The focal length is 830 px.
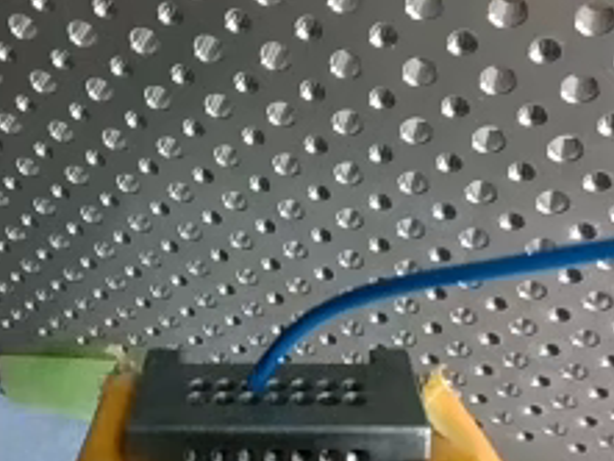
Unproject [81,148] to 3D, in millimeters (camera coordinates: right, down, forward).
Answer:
(-78, -28, 288)

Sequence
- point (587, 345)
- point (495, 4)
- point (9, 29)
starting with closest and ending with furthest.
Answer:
point (495, 4) < point (9, 29) < point (587, 345)

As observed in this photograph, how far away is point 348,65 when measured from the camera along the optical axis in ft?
0.770

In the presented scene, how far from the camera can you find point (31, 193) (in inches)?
12.39

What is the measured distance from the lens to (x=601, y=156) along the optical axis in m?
0.232

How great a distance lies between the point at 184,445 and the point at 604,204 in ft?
0.563

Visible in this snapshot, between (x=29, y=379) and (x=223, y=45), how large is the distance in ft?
0.822

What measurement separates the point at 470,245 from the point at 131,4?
127 millimetres

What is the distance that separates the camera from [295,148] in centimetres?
26.1

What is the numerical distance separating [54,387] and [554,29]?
309mm

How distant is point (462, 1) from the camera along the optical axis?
211 mm

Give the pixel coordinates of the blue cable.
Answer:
(529,262)

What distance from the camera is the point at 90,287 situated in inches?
13.84

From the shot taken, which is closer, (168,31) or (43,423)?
(168,31)

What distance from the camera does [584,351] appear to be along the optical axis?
0.956ft

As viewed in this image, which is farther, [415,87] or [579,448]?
[579,448]

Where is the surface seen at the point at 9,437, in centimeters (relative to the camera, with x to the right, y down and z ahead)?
(-17.5, 12.1, 47.8)

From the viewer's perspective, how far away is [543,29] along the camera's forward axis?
0.210m
